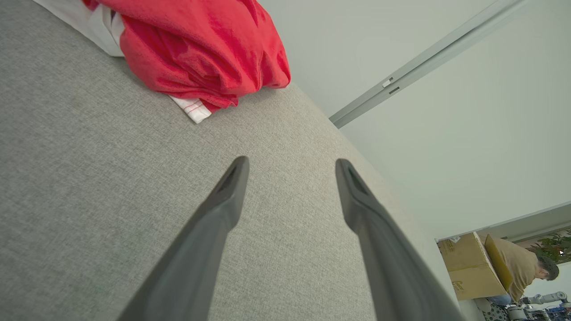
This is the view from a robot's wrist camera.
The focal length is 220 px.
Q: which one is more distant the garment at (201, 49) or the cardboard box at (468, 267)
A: cardboard box
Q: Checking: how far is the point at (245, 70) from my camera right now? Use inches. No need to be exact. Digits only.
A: 8
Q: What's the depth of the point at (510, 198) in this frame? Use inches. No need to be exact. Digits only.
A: 33
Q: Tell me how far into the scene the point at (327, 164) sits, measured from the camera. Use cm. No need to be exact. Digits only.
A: 33
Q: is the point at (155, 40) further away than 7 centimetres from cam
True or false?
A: True.
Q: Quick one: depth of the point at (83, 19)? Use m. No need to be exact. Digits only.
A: 0.15
